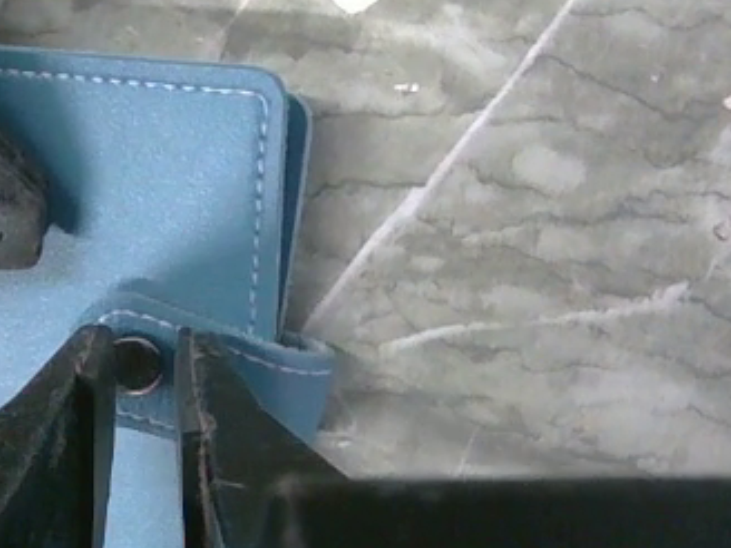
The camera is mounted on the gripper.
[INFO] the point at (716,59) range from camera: 14.3 centimeters
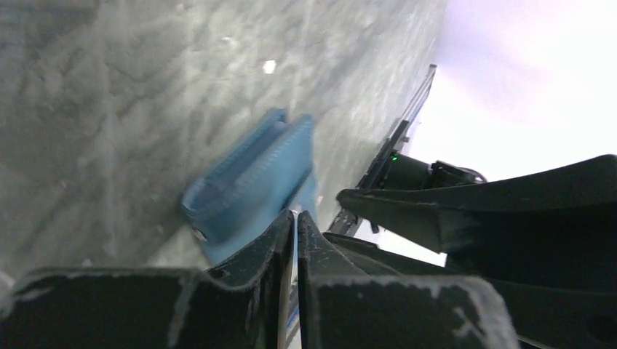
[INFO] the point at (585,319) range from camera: 10.0 centimeters
